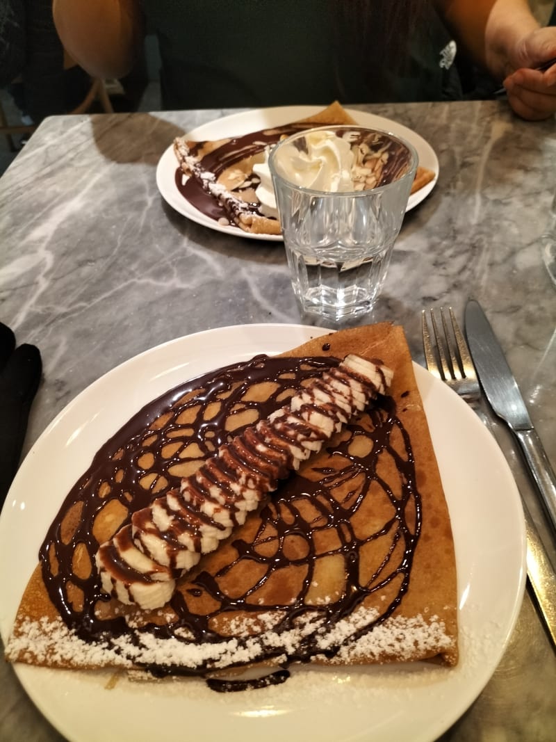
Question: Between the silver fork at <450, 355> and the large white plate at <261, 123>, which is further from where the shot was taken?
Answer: The large white plate

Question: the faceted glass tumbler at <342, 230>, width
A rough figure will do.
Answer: 8 cm

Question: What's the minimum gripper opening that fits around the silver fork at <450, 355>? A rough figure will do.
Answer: 3 cm

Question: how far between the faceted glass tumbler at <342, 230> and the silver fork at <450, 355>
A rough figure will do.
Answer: 11 cm

